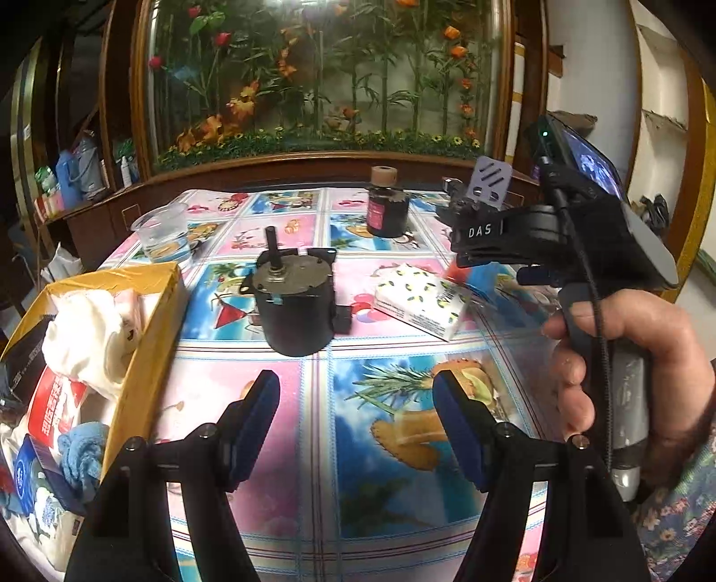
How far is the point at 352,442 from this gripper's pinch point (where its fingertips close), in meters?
0.053

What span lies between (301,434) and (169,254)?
258 millimetres

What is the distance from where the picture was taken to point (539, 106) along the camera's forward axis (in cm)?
95.3

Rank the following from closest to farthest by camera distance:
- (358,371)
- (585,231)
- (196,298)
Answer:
1. (585,231)
2. (358,371)
3. (196,298)

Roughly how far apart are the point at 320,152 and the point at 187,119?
715 mm

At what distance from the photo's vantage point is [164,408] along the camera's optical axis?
152 mm

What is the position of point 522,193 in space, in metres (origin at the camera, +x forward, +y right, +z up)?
(1.164, 0.858, 0.561)

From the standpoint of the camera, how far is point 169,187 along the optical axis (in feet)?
3.430

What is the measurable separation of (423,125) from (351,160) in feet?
1.381

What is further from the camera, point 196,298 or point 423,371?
point 196,298

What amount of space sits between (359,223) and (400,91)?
1.086 meters

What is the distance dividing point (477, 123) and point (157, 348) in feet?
5.063

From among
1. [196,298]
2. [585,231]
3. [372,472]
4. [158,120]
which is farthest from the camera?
[158,120]

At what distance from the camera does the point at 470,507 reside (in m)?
0.114

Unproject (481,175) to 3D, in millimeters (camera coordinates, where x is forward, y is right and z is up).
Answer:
(357, 190, 192)

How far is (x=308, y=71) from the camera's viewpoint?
89.7 cm

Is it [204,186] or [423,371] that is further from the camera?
[204,186]

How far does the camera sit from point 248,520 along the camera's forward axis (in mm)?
104

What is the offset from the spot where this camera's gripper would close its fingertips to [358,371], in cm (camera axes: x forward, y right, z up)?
(6.2, 0.1, -1.5)

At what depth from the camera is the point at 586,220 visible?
0.290 feet

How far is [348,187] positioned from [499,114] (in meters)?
1.113

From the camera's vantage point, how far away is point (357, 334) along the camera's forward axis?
0.222 meters

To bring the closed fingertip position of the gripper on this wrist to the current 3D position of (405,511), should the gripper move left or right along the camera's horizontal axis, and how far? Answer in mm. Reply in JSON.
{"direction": "right", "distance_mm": 27}

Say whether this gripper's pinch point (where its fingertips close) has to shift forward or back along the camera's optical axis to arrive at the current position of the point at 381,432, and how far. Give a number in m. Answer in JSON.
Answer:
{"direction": "forward", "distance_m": 0.025}

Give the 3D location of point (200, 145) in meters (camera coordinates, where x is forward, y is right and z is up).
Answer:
(1.005, -0.748, 0.745)

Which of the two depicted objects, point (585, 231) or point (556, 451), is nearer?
point (556, 451)

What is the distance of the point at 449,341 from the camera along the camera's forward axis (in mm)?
216
